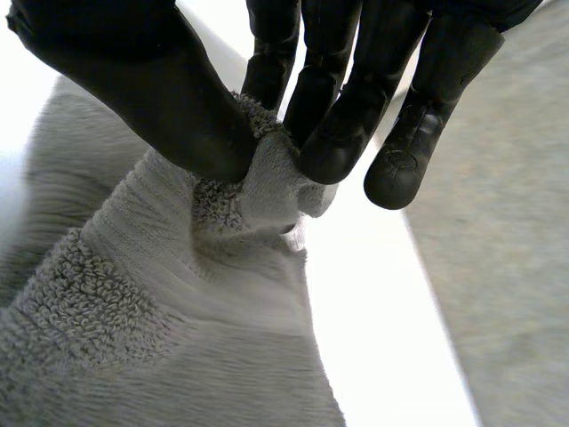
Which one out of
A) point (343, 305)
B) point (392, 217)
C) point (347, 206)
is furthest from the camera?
point (392, 217)

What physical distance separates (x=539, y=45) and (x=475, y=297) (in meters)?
0.520

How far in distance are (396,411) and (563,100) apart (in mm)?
637

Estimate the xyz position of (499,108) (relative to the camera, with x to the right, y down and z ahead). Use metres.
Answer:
(0.442, -0.208, 0.705)

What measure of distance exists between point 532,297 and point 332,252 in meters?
0.414

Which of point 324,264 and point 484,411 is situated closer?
point 324,264

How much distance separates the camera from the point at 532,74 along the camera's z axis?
686 millimetres

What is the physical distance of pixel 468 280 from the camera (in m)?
0.640

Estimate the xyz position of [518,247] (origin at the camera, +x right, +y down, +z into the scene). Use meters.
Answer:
(0.414, 0.065, 0.606)

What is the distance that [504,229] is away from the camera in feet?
2.063

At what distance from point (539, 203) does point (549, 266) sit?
0.366 feet

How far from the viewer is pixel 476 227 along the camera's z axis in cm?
66.1

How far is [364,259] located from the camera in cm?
46.2

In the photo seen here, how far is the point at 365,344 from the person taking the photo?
362 mm

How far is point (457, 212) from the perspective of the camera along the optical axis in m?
0.693

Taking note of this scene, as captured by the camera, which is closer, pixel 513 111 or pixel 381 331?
pixel 381 331

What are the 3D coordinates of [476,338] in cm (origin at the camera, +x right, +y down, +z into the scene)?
(34.0, 22.2, 60.3)

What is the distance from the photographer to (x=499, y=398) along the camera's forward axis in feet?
1.830

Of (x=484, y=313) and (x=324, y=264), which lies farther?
(x=484, y=313)

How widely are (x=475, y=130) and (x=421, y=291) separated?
361 mm

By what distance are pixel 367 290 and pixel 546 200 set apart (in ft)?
1.354

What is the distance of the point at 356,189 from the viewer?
55.9cm

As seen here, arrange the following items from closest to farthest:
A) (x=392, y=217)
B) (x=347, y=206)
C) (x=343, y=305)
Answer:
(x=343, y=305) → (x=347, y=206) → (x=392, y=217)
